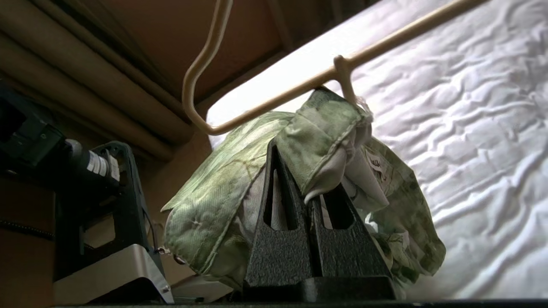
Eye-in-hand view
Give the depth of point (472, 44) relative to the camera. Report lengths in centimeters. ~65.3 cm
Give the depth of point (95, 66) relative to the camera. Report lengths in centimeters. ~115.6 cm
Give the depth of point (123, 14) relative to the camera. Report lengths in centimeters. ~125.6 cm
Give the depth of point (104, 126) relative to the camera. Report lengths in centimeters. ~131.9 cm
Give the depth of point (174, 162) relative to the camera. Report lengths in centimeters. ~163.2 cm
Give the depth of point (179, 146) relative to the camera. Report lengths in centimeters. ~167.1 cm
